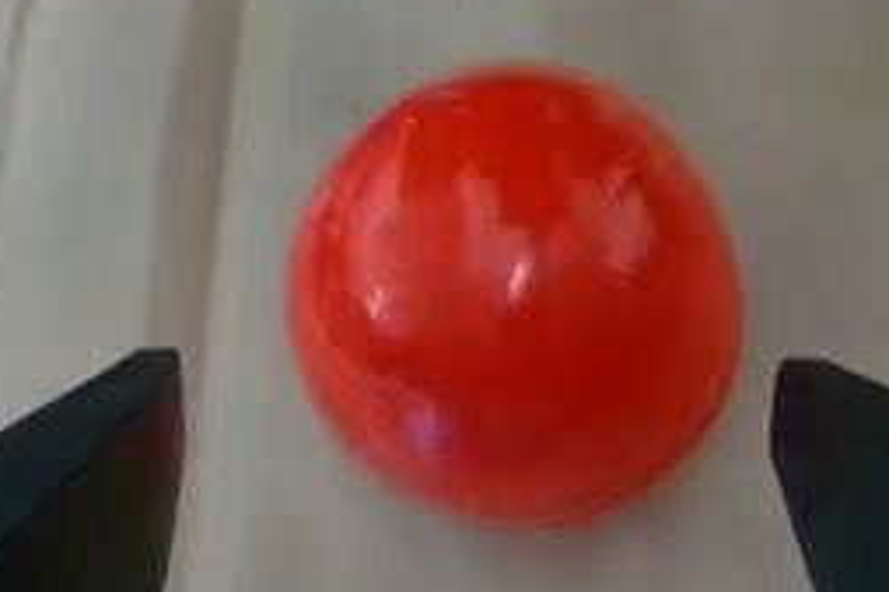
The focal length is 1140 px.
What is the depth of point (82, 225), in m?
0.19
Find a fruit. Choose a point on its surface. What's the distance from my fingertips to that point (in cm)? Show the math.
Where the fingertips would meet: pixel (482, 401), depth ≈ 11.0 cm
Fruit: pixel (516, 296), depth ≈ 12.0 cm
Ahead = object depth - fingertip depth = 12.0 - 11.0 = 1.0 cm
Right of the fingertips ≈ 0.5 cm
Down from the fingertips ≈ -0.9 cm
Distance = √(ahead² + right² + down²) = √(1.0² + 0.5² + (-0.9)²) = 1.4 cm
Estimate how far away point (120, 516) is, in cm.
8.7
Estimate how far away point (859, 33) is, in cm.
16.5
